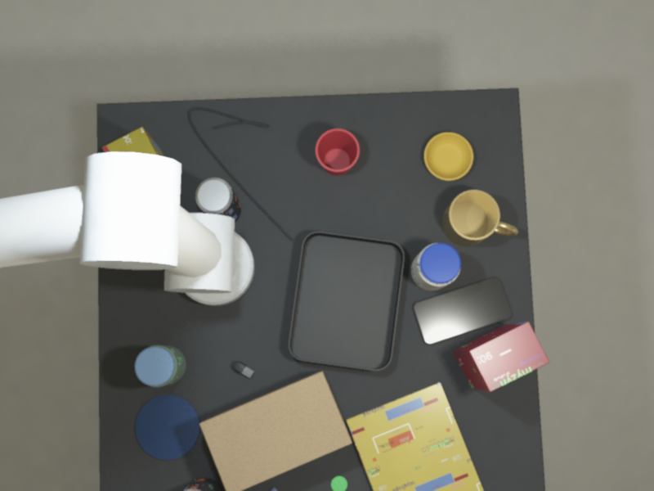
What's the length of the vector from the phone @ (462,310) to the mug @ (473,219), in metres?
0.14 meters

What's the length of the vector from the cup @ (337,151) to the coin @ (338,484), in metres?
0.51 meters

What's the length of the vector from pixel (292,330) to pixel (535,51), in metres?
1.33 meters

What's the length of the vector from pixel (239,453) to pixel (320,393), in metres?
0.14 meters

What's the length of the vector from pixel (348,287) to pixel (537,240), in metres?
1.05 meters

